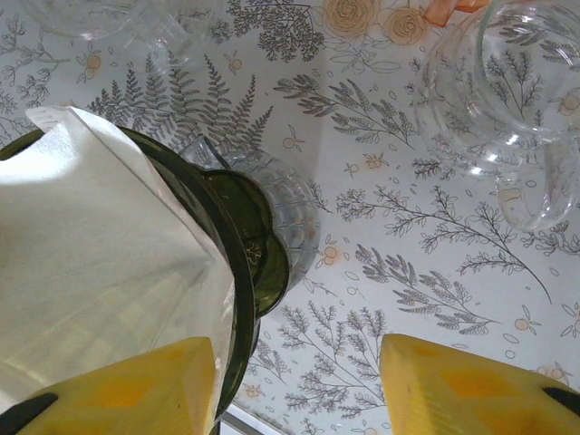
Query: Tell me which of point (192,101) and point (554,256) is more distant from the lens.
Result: point (192,101)
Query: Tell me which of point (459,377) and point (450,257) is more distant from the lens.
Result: point (450,257)
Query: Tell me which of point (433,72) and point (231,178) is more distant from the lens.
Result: point (433,72)
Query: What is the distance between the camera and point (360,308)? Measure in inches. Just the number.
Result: 10.3
